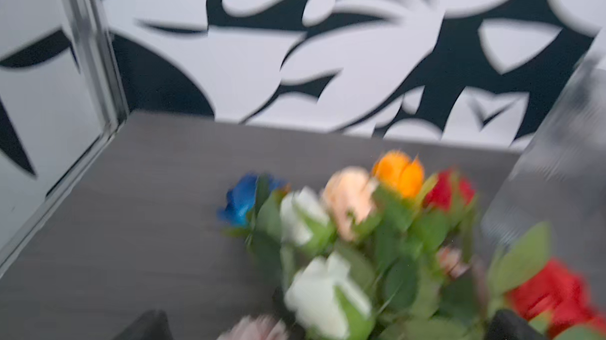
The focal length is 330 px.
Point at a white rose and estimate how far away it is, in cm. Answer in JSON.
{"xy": [326, 299], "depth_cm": 22.0}
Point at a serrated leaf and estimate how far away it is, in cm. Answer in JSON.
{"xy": [523, 260], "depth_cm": 28.3}
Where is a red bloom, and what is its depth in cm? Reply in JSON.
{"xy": [553, 291], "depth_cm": 27.6}
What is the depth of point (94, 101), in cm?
50.0
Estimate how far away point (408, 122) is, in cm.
56.3
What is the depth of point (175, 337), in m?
0.273
